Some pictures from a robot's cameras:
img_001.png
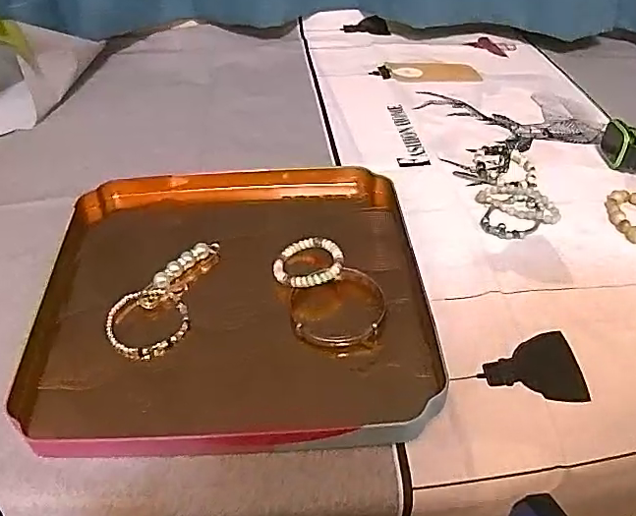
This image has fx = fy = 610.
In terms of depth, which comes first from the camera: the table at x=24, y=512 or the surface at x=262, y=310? The table at x=24, y=512
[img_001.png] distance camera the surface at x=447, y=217 18.3 inches
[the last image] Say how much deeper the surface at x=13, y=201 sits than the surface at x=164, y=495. 8.7 inches
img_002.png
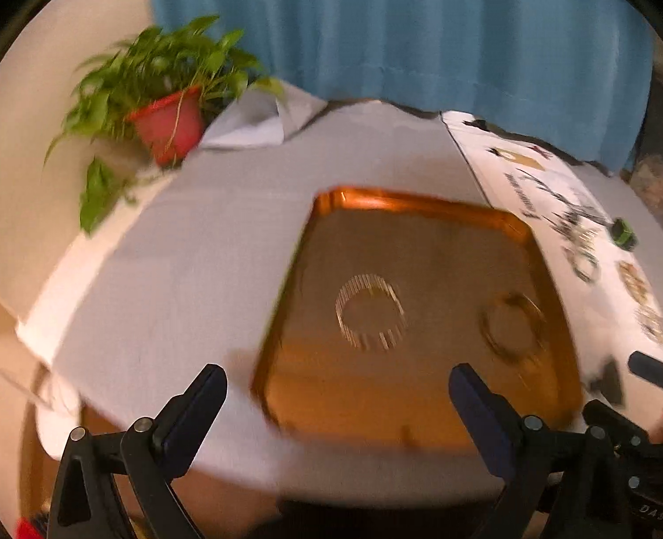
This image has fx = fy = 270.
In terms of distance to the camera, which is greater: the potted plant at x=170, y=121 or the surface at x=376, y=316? The potted plant at x=170, y=121
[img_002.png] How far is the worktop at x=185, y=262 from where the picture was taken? 10.4 inches
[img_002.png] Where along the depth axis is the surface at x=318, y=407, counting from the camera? 6.5 inches
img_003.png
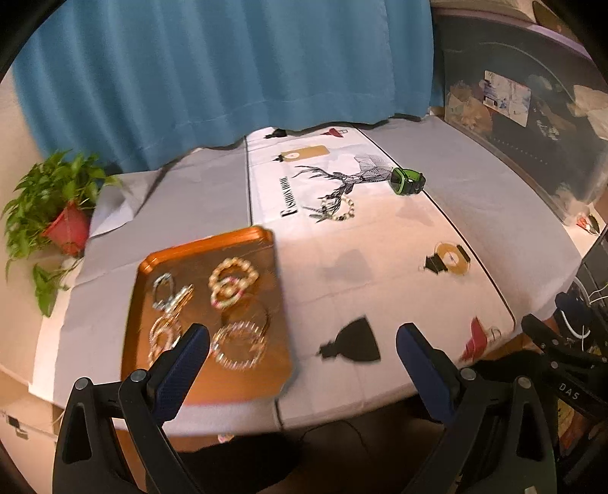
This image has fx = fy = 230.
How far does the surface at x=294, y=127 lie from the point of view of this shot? 22.2 inches
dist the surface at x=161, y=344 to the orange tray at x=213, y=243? 7.1 inches
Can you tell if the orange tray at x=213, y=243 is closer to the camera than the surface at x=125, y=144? Yep
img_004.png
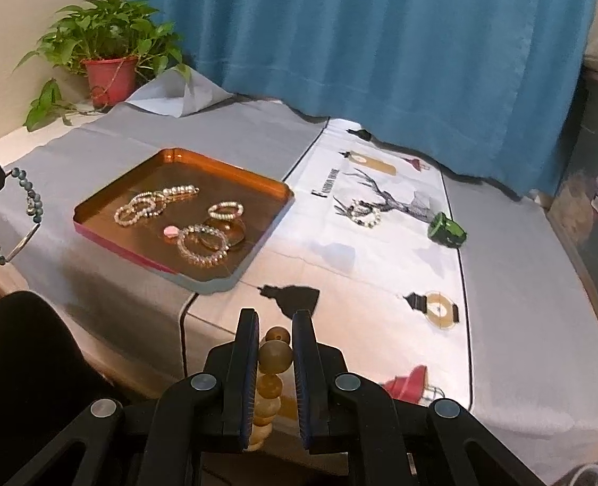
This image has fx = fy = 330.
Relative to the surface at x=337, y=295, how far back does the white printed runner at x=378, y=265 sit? 2.2 inches
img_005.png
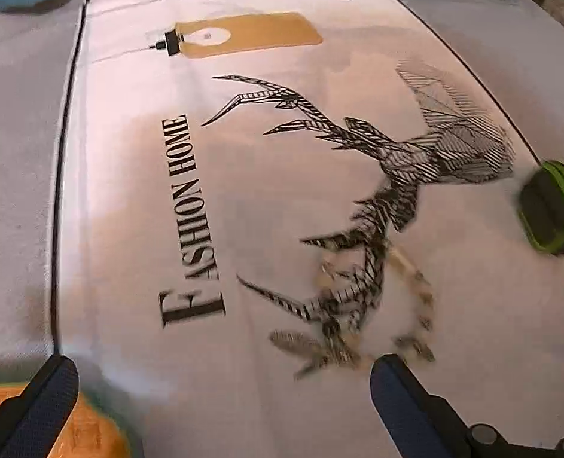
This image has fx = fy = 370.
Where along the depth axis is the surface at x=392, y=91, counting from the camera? 9.4 inches
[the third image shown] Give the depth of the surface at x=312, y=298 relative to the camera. 11.3 inches
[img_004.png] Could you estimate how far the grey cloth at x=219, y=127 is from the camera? 27.5 inches
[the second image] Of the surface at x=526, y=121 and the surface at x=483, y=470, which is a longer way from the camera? The surface at x=526, y=121
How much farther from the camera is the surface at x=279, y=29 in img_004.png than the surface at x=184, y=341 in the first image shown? 14.1 inches
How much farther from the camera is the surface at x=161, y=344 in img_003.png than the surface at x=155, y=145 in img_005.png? 2.7 inches
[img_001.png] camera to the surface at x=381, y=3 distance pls 30.6 inches
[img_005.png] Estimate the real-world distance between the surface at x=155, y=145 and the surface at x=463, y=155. 7.5 inches
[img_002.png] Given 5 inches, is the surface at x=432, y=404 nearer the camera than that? Nope
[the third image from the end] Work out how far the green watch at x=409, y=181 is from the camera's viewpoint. 14.3 inches
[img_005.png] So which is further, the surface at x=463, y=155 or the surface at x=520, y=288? The surface at x=463, y=155
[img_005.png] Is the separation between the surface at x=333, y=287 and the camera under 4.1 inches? Nope
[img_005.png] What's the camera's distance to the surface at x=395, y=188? 7.7 inches
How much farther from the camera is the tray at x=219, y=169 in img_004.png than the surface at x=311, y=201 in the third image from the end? 5.2 inches
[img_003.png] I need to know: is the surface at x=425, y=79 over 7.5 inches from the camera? Yep
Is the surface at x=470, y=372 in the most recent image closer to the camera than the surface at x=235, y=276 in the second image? Yep
